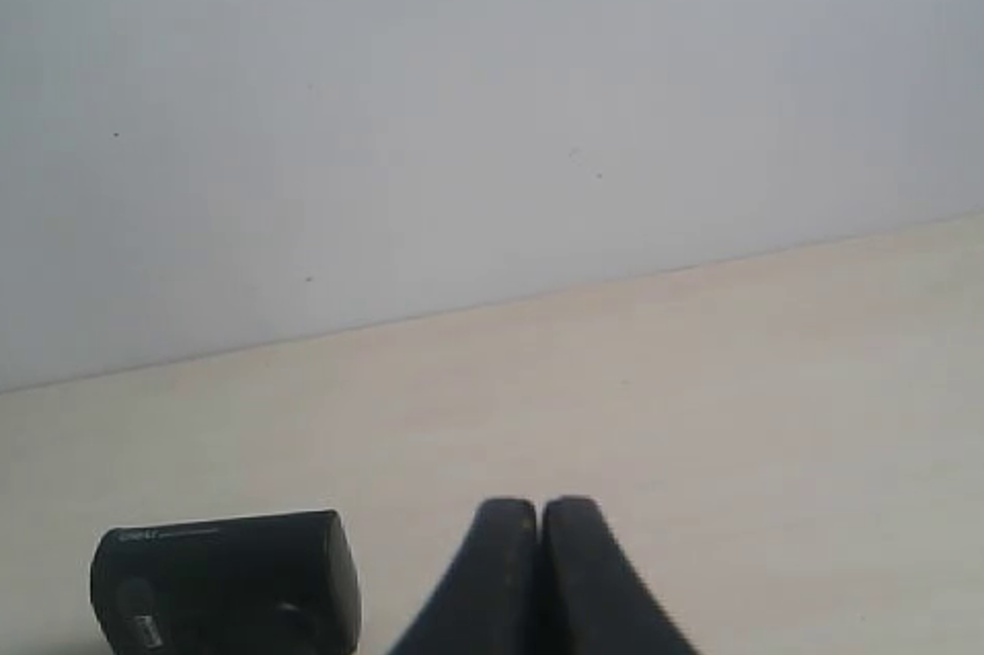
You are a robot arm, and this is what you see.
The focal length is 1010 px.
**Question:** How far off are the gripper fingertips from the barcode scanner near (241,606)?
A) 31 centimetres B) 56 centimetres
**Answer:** A

